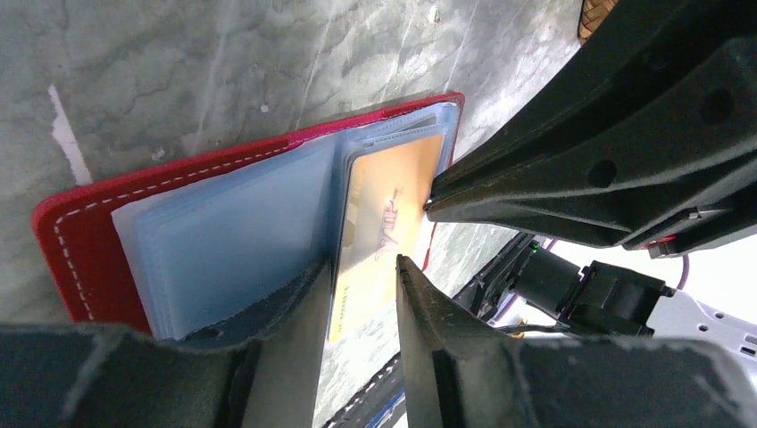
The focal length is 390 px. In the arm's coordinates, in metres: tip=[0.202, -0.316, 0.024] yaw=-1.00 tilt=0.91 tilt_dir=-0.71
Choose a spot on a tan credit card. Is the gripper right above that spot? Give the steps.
Tan credit card: at (384, 223)
Where the gripper would land: (358, 259)
Gap right in the picture: about 0.015 m
Gap up in the picture: about 0.010 m
Picture right, in the arm's axes = (cos(yaw), sin(yaw)) = (cos(-1.00), sin(-1.00)) = (0.540, -0.841)
Picture up, in the arm's axes = (-sin(yaw), cos(yaw)) = (0.841, 0.540)
Move = gap right * picture right + gap up * picture up = 0.015 * (0.540, -0.841) + 0.010 * (0.841, 0.540) = (0.017, -0.007) m
Goal = tip + move = (0.202, -0.316) + (0.017, -0.007) = (0.219, -0.323) m
Distance to move = sqrt(0.017^2 + (-0.007)^2) = 0.018 m
Lined up (within 0.02 m)? 0.018 < 0.02, so yes
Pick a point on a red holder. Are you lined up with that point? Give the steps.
Red holder: at (80, 259)
Where the gripper would land: (358, 259)
Gap right in the picture: about -0.074 m
Gap up in the picture: about 0.048 m
Picture right, in the arm's axes = (cos(yaw), sin(yaw)) = (cos(-1.00), sin(-1.00)) = (0.540, -0.841)
Picture up, in the arm's axes = (-sin(yaw), cos(yaw)) = (0.841, 0.540)
Move = gap right * picture right + gap up * picture up = -0.074 * (0.540, -0.841) + 0.048 * (0.841, 0.540) = (0.000, 0.088) m
Goal = tip + move = (0.202, -0.316) + (0.000, 0.088) = (0.202, -0.228) m
Distance to move = sqrt(0.000^2 + 0.088^2) = 0.088 m
Lined up (within 0.02 m)? 0.088 >= 0.02, so no
